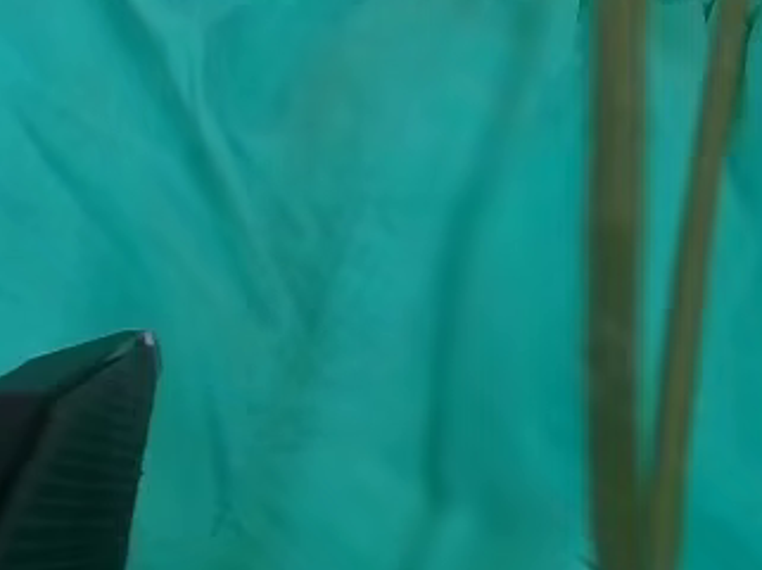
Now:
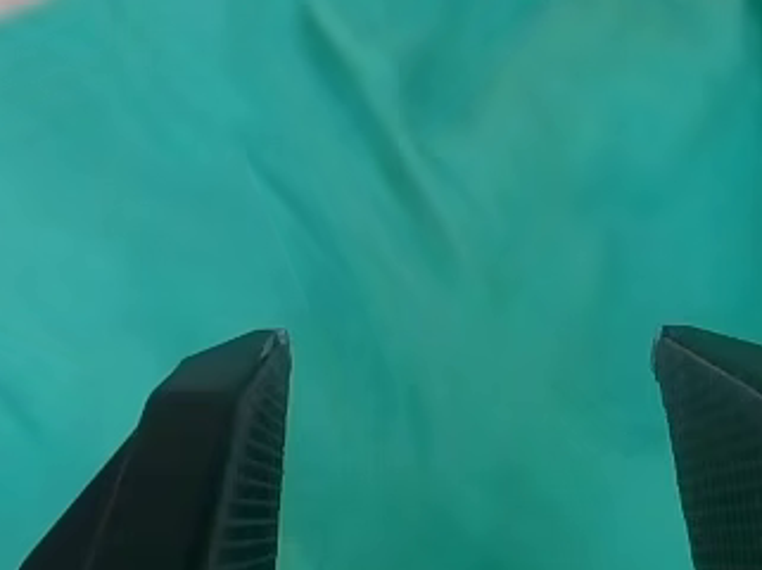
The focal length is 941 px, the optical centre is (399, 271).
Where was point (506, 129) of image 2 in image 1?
[327, 119]
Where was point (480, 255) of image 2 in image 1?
[294, 263]
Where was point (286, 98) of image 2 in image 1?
[75, 64]
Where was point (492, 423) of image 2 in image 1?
[303, 460]
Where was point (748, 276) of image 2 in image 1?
[575, 298]
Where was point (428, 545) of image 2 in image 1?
out of view
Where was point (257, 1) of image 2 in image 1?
out of view
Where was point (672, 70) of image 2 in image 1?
[504, 66]
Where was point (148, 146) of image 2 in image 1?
out of view
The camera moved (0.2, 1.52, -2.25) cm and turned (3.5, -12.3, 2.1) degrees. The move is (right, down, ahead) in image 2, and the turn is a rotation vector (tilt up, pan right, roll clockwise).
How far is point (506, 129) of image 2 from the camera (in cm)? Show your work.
In image 1: (327, 119)
Lens distortion: small
Corrected for the turn = (327, 119) rotated by (-3.5, 12.3, -2.1) degrees = (525, 176)
Parallax in y = 176 − 129 = 47 px
Pixels from centre = 176 − 271 = -95 px
Depth = (focal length × move down − pixels from centre × move ahead) ÷ parallax = (941 × 1.52 − (-95) × (-2.25)) ÷ 47 = (1430.32 − 213.75) ÷ 47 = 1216.57 ÷ 47 = 25.9 cm
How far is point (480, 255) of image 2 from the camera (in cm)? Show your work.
In image 1: (294, 263)
Lens distortion: small
Corrected for the turn = (294, 263) rotated by (-3.5, 12.3, -2.1) degrees = (498, 321)
Parallax in y = 321 − 255 = 66 px
Pixels from centre = 321 − 271 = 50 px
Depth = (focal length × move down − pixels from centre × move ahead) ÷ parallax = (941 × 1.52 − 50 × (-2.25)) ÷ 66 = (1430.32 − (-112.5)) ÷ 66 = 1542.82 ÷ 66 = 23.4 cm
